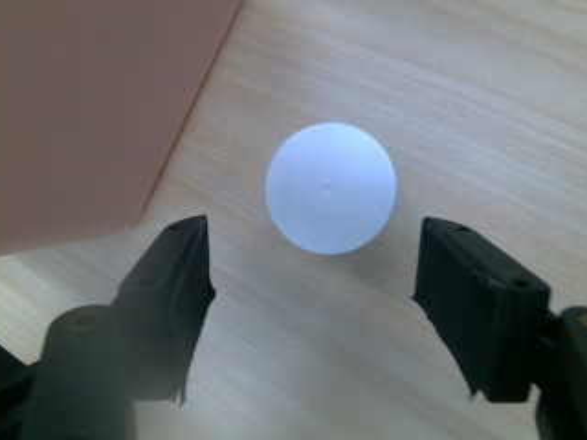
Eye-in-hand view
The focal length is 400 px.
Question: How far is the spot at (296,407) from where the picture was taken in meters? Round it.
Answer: The camera is separated from the spot at (296,407) by 0.19m.

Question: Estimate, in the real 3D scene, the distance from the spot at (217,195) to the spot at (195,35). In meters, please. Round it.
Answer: The spot at (217,195) and the spot at (195,35) sit about 0.07m from each other.

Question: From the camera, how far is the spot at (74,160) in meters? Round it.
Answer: The depth of the spot at (74,160) is 0.13m.

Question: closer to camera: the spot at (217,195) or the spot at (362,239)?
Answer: In this photo, of the spot at (217,195) and the spot at (362,239), the one closer to the camera is the spot at (362,239).

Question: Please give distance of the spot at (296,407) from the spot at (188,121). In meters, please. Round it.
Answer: Measured in 3D, the distance from the spot at (296,407) to the spot at (188,121) is 0.15m.

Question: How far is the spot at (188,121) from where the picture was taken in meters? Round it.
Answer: In this image, the depth of the spot at (188,121) is roughly 0.19m.

